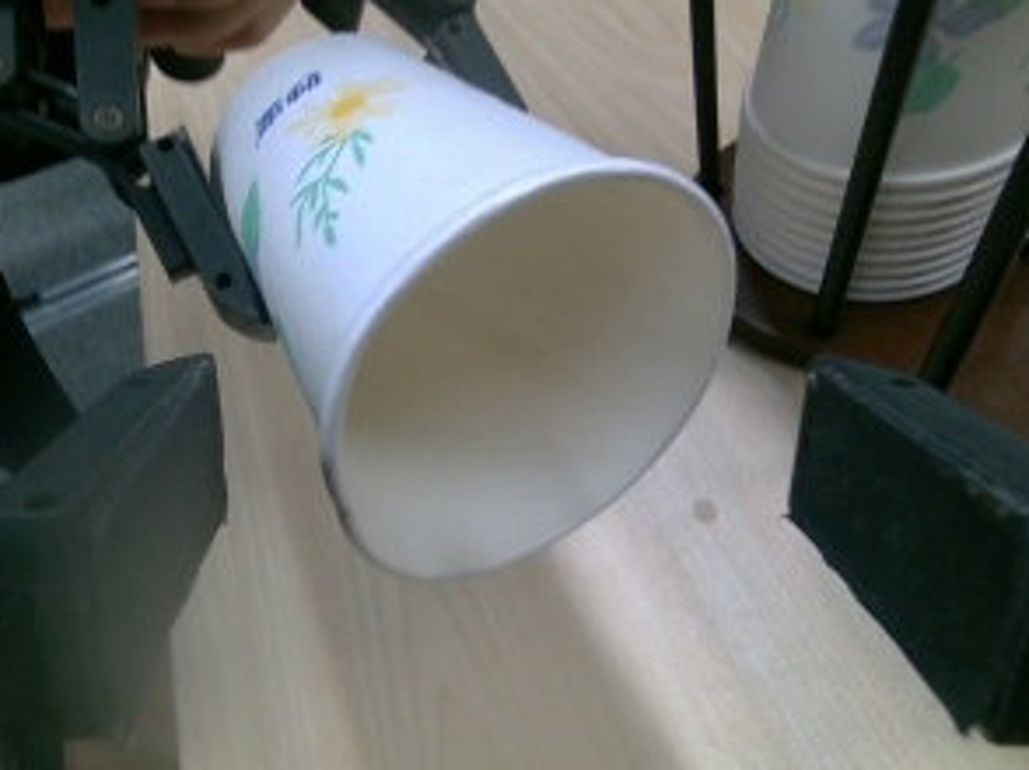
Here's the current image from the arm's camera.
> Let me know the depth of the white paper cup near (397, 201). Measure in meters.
The camera is 0.090 m from the white paper cup near (397, 201).
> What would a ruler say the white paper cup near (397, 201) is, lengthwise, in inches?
close to 3.2 in
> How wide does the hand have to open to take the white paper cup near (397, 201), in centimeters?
I'd estimate 5.5 cm.
